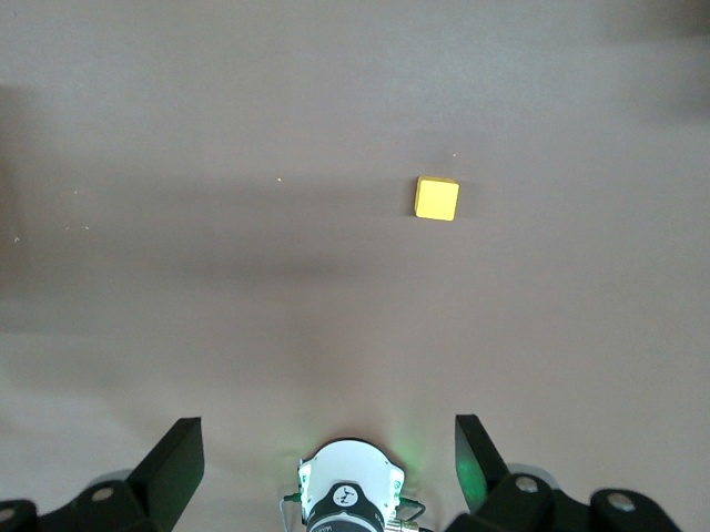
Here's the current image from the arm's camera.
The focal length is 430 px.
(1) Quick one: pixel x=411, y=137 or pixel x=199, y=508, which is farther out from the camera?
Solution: pixel x=199, y=508
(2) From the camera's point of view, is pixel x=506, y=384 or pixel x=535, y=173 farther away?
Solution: pixel x=506, y=384
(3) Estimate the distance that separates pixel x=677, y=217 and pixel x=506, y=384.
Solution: about 34.9 cm
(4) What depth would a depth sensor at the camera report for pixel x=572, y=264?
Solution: about 63.0 cm
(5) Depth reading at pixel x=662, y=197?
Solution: about 59.1 cm
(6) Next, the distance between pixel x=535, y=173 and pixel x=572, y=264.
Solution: about 15.0 cm
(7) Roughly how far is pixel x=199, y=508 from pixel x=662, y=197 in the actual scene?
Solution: about 96.5 cm
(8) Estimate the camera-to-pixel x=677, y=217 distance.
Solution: about 59.8 cm
